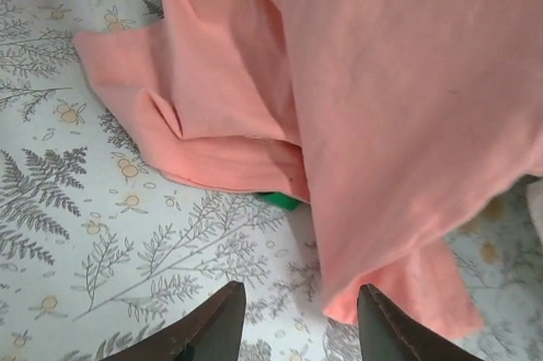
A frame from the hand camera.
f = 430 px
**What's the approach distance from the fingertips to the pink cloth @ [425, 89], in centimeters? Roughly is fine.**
13cm

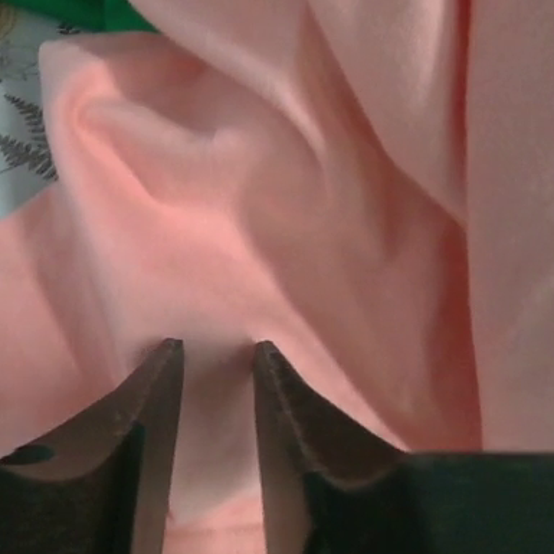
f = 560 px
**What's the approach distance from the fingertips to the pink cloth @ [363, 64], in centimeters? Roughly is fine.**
3cm

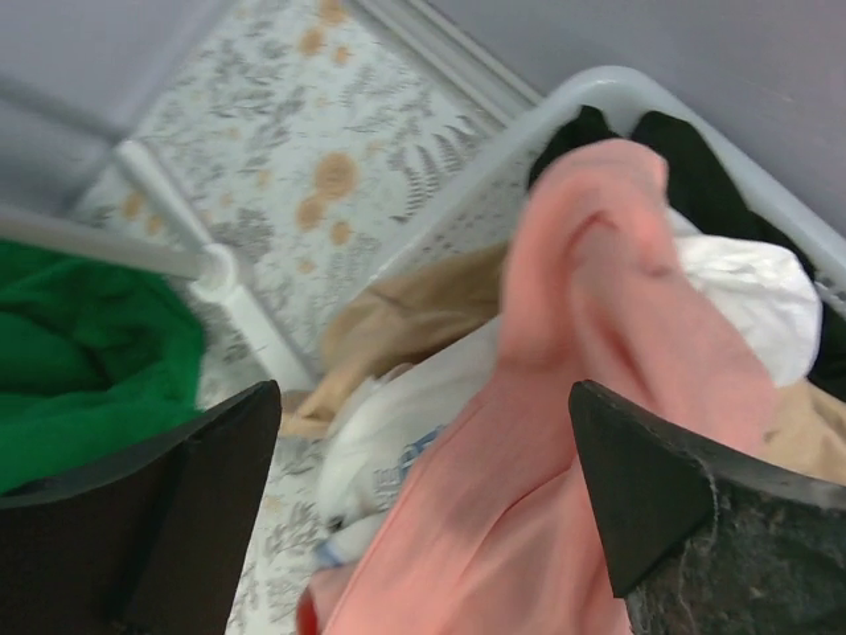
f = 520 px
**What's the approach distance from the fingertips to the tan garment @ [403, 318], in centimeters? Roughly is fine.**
12cm

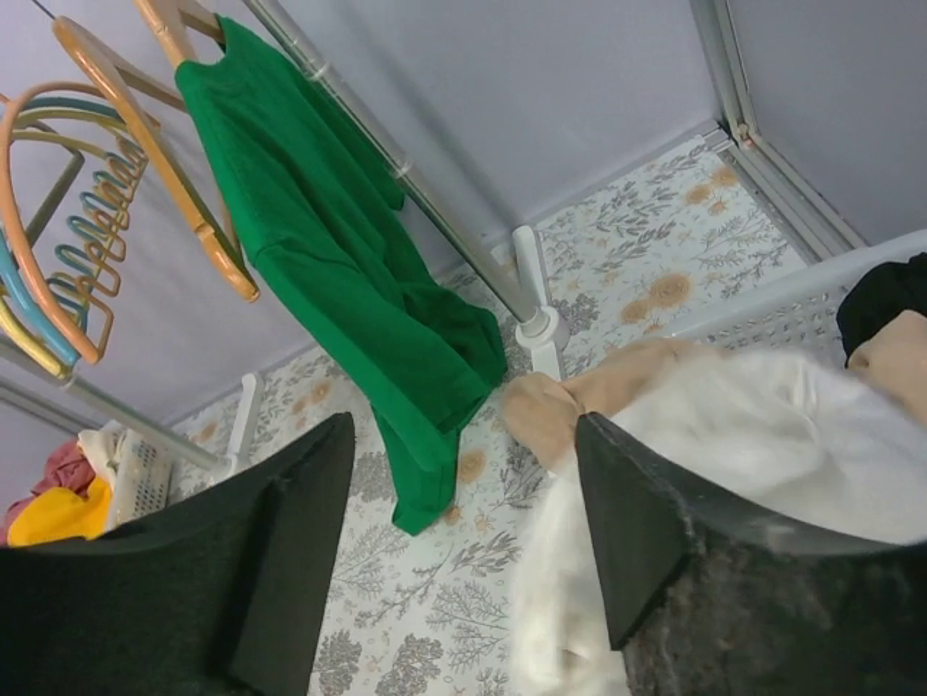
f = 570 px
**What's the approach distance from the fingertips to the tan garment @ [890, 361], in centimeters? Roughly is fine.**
12cm

